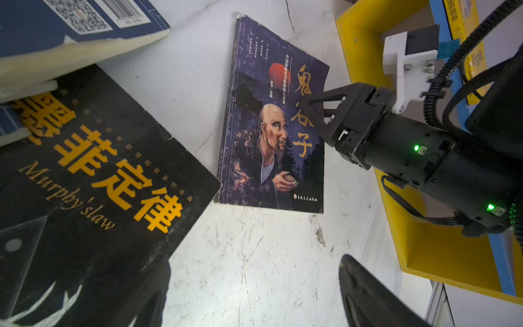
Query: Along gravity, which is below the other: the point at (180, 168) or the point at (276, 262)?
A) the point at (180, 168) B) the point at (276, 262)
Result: B
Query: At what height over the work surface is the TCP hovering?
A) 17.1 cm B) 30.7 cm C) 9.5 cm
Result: C
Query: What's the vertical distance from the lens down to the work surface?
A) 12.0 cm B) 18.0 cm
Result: B
